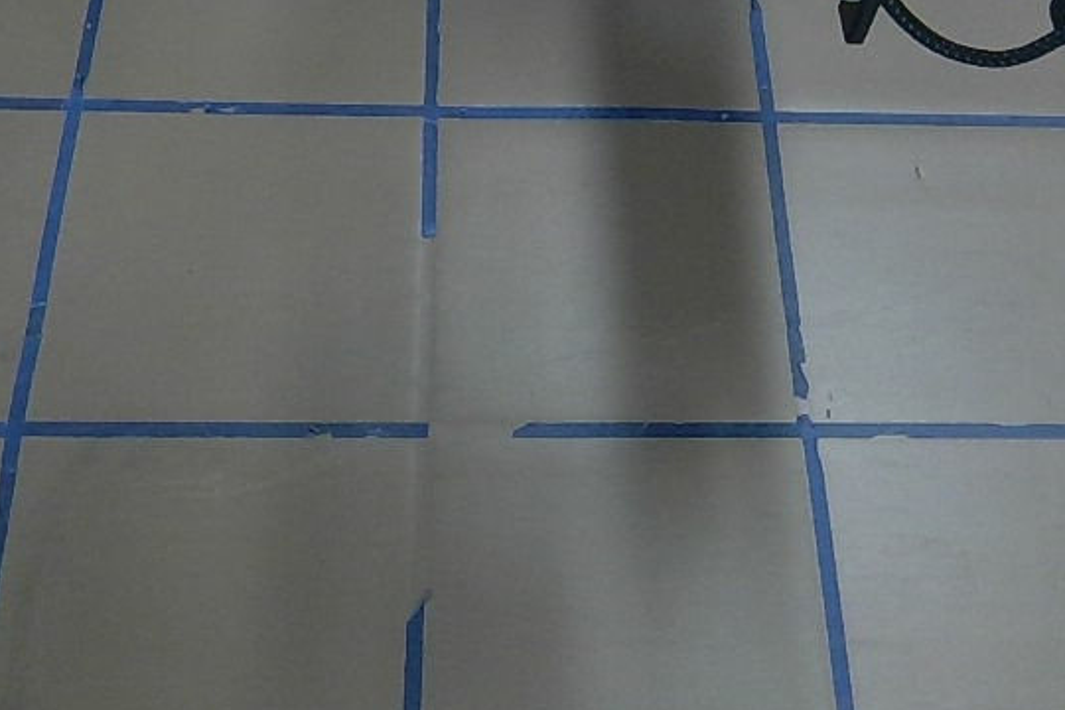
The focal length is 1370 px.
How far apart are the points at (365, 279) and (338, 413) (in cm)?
9.4
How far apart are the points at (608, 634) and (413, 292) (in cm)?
25.0
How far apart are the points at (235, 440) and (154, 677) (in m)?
0.144
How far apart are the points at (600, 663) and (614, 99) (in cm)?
39.5
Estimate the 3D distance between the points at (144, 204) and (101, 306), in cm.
7.9
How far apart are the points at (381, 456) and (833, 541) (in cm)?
27.9
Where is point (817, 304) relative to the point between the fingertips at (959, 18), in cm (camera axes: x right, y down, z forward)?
0.7, 14.0, 32.6
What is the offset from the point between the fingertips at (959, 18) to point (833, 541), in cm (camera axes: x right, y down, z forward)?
0.1, 27.8, 25.0
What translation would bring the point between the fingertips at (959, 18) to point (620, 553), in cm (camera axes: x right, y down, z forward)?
-12.9, 28.4, 24.1
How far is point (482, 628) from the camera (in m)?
0.796
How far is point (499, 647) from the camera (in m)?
0.789
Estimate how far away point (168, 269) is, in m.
0.902
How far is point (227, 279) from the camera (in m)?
0.900
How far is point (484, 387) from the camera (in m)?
0.868
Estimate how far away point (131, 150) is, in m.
0.944
